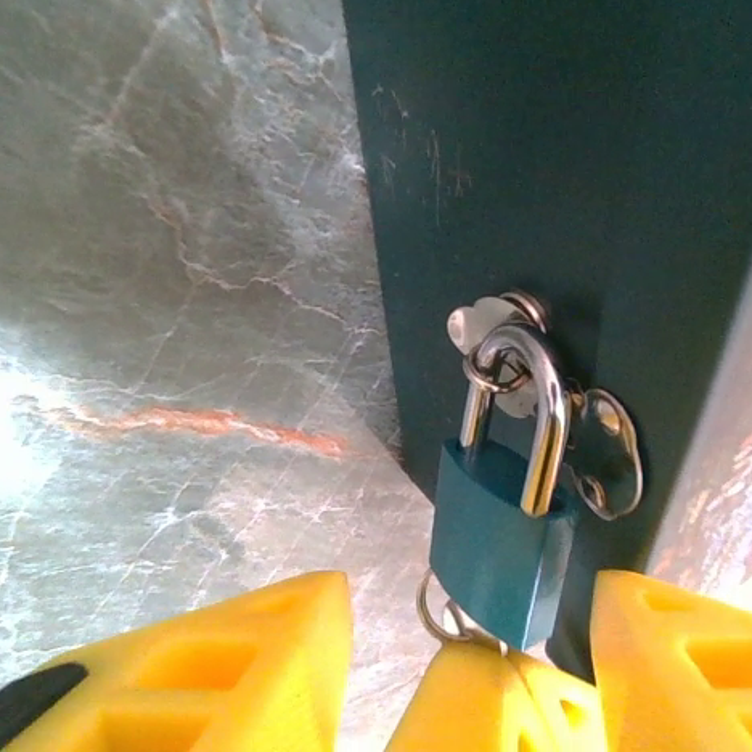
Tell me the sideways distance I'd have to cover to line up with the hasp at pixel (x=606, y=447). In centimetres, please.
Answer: right: 1.9 cm
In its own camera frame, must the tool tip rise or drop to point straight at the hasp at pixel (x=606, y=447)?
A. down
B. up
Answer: B.
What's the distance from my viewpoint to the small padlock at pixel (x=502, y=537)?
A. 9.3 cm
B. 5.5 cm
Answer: A.
